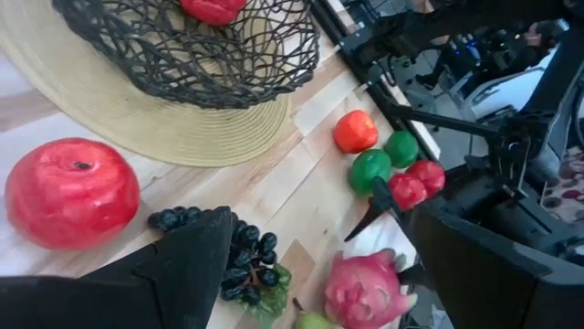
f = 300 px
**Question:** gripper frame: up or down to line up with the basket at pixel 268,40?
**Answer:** In the gripper frame, the vertical direction toward the basket at pixel 268,40 is up.

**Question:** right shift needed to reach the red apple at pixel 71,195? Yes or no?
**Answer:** No

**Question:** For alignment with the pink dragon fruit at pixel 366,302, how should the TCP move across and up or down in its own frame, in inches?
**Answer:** Shift 2.7 inches right and 7.8 inches down.

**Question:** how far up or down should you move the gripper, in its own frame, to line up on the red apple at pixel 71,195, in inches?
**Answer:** The up/down offset of the red apple at pixel 71,195 from the tool axis, in the gripper's own frame, is 1.0 inches down.

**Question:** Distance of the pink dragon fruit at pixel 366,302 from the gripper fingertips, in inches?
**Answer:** It measures 10.4 inches.

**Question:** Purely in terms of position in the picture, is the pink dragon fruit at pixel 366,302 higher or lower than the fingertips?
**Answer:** In the picture, the pink dragon fruit at pixel 366,302 appears lower than the fingertips.

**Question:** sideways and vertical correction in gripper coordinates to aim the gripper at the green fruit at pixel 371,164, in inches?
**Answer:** It's 4.6 inches right and 4.2 inches down.

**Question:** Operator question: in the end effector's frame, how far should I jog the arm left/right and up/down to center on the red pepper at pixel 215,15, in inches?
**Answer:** Move the gripper 4.5 inches left and 4.4 inches up.

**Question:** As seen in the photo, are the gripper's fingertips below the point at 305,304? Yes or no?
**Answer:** No.

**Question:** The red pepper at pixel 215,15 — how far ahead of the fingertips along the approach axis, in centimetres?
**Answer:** 33.5 centimetres forward.

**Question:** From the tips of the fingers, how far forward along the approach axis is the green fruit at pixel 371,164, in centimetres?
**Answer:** Around 37.1 centimetres to go.

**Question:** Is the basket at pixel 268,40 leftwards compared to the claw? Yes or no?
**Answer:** Yes

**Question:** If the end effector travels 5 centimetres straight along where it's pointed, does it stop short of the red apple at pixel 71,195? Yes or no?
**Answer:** Yes

